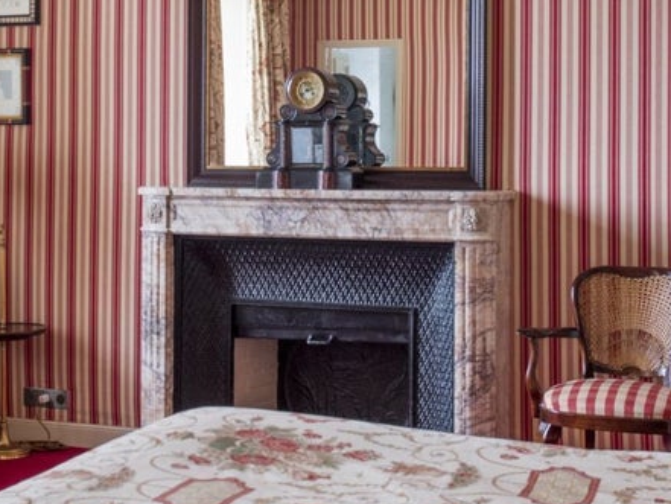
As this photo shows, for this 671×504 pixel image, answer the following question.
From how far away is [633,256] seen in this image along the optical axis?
4549 mm

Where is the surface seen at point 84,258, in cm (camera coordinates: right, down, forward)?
(-108, 3, 517)

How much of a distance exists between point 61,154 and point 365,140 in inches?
54.4

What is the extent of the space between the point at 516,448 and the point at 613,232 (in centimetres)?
236

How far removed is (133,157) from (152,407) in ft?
3.45

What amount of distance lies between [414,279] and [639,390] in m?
1.00

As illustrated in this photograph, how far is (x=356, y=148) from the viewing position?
15.6ft

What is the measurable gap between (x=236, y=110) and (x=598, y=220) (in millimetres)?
1490

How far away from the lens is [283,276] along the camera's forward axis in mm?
4829

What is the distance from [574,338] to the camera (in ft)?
15.1

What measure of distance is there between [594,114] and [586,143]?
0.11 metres

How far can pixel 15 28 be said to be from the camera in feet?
17.2

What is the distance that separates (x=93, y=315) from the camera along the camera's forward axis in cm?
518

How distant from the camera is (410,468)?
2175 mm

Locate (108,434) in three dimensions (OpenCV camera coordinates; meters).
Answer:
(-0.97, 0.78, 5.17)

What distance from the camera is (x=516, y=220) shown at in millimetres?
4670

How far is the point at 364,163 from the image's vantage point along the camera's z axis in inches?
188

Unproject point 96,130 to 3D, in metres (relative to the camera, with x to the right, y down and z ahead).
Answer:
(-1.03, -0.52, 5.14)
